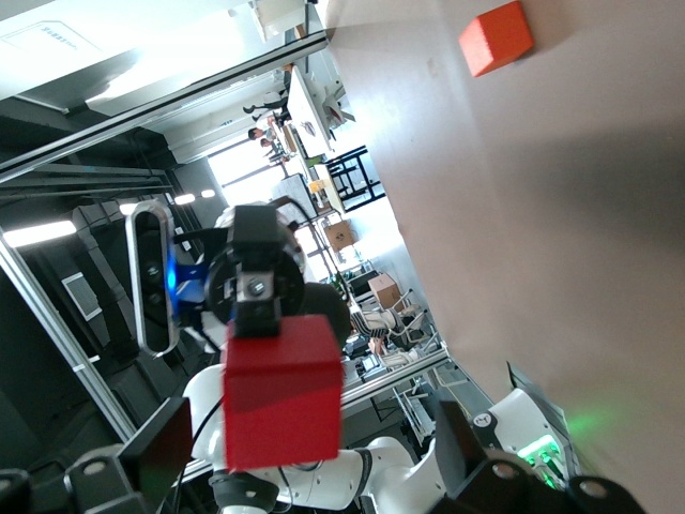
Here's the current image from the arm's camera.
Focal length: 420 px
Aligning the claw with the red block at (498, 36) in the gripper's own frame takes 7 in to the right and 10 in up.
Only counting the approach direction, the red block at (498, 36) is forward of the fingertip plane by 11 in.
